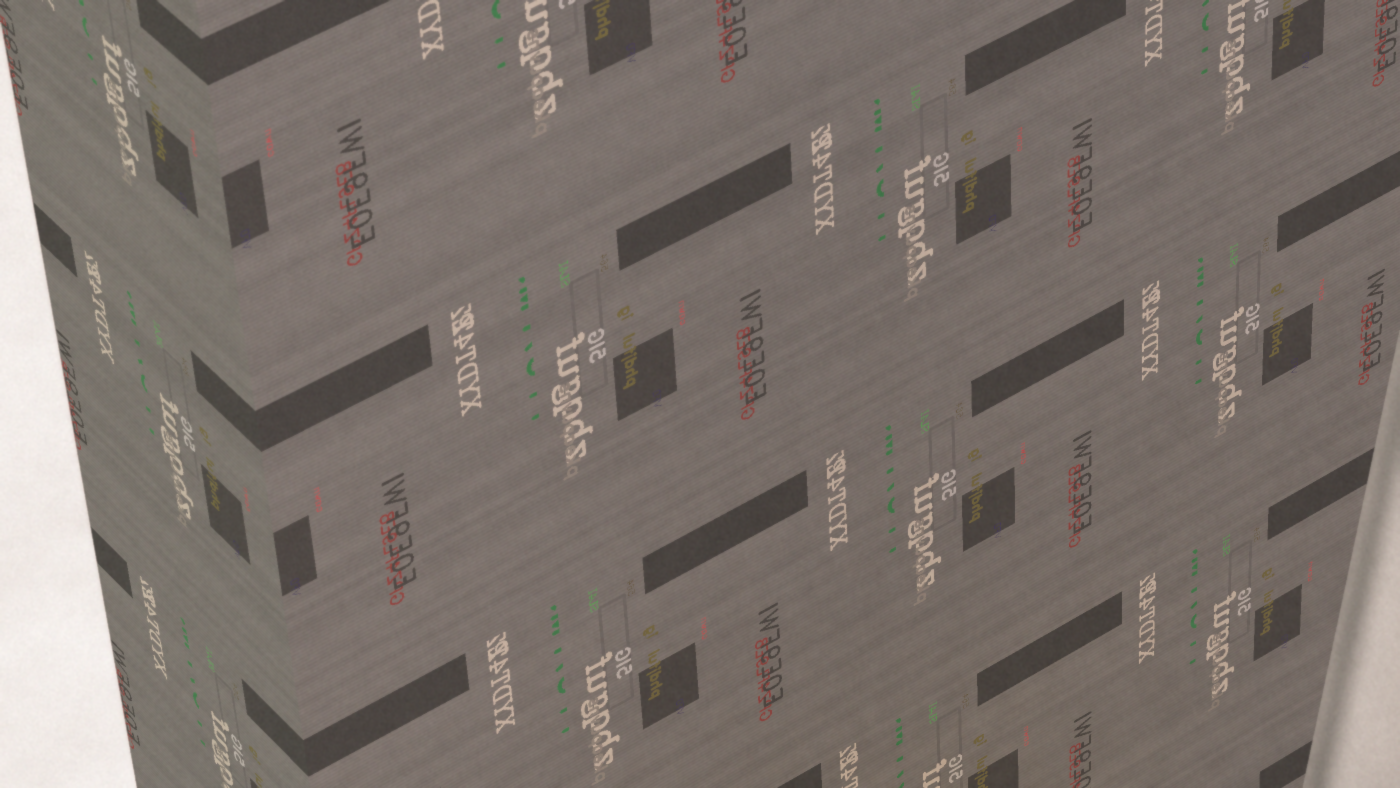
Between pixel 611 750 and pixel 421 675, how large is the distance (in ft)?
0.147

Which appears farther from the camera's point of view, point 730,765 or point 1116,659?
point 1116,659

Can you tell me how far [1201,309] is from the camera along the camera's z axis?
751 mm

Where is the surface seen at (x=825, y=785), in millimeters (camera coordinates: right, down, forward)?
(19, 60, 755)

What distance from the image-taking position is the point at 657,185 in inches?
26.06

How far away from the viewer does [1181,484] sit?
30.39 inches

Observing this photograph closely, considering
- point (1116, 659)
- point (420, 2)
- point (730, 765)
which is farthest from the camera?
point (1116, 659)

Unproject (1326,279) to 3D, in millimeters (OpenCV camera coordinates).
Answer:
(97, -18, 767)

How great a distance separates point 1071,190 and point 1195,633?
107 millimetres

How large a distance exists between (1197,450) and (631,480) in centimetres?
11.8

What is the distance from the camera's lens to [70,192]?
65.9 centimetres

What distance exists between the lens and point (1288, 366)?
0.773m

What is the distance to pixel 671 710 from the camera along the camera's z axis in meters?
0.723

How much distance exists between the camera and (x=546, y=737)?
0.708 metres

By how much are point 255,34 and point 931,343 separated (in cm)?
14.7

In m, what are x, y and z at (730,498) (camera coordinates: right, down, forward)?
(0.004, 0.015, 0.706)

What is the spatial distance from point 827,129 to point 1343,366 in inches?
5.45

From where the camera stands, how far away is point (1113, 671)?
78.7cm

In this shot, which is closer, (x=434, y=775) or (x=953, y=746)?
(x=434, y=775)

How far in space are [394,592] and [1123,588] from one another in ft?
0.494

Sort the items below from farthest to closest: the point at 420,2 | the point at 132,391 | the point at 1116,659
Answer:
the point at 1116,659 > the point at 132,391 > the point at 420,2

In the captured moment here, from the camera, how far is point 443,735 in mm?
694
